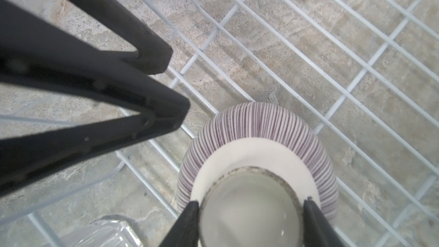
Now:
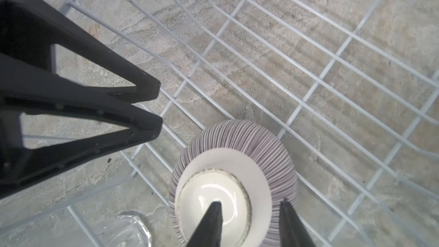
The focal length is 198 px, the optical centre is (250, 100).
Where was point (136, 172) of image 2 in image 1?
[124, 165]
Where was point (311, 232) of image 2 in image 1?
[341, 244]
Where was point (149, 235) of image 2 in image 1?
[140, 245]
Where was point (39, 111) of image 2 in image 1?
moved
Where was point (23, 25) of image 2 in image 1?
moved
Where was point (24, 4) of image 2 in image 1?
moved
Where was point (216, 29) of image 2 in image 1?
out of view
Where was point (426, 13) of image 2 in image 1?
out of view
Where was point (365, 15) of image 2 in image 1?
out of view
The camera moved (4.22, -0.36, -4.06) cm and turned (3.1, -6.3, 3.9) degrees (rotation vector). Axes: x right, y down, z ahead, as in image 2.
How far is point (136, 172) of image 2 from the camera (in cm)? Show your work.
In image 1: (124, 165)
Lens distortion: small, but non-square pixels can throw off triangulation
Depth ≈ 23.3 cm
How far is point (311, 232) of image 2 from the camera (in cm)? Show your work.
In image 1: (341, 244)
Lens distortion: small, but non-square pixels can throw off triangulation
Depth ≈ 19.0 cm
